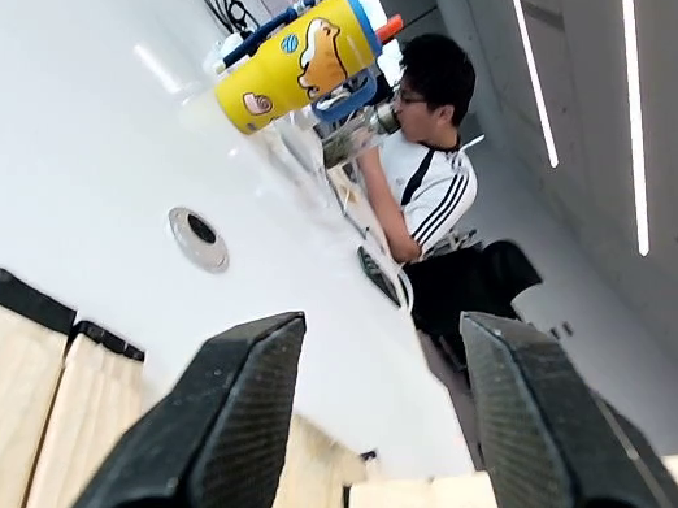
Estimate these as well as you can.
Hit the slotted wooden leg at x=8, y=352 from its left side, as seen in the image: would it move toward the picture's middle?

yes

An arm moving in from the image's left side grabs the first object it reaches horizontally. Which is it, the yellow cup at x=327, y=44 or the slotted wooden leg at x=8, y=352?

the slotted wooden leg

Which of the yellow cup at x=327, y=44 or the slotted wooden leg at x=8, y=352 would a ball rolled straight from the camera at constant speed take longer to hit, if aimed at each in turn?

the yellow cup

